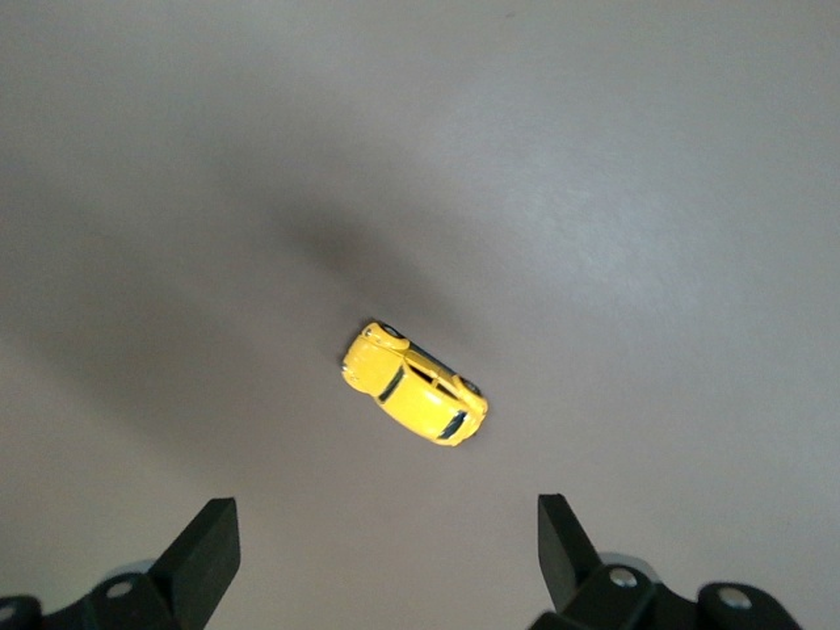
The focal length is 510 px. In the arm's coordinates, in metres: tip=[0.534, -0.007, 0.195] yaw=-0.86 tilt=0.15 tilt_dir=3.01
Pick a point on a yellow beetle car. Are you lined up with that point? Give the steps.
Yellow beetle car: pixel (421, 393)
Going straight down, the gripper lands at: (437, 341)
Error right in the picture ≈ -0.007 m
Error up in the picture ≈ -0.025 m
Picture right, in the arm's axes = (cos(yaw), sin(yaw)) = (cos(-0.86), sin(-0.86)) = (0.652, -0.758)
Picture up, in the arm's axes = (-sin(yaw), cos(yaw)) = (0.758, 0.652)
Move = error right × picture right + error up × picture up = -0.007 × (0.652, -0.758) + (-0.025) × (0.758, 0.652) = (-0.024, -0.011) m
Target = tip + move = (0.534, -0.007) + (-0.024, -0.011) = (0.510, -0.018) m
Distance to move = √((-0.024)² + (-0.011)²) = 0.026 m
Lined up (within 0.02 m)? 0.026 ≥ 0.02, so no
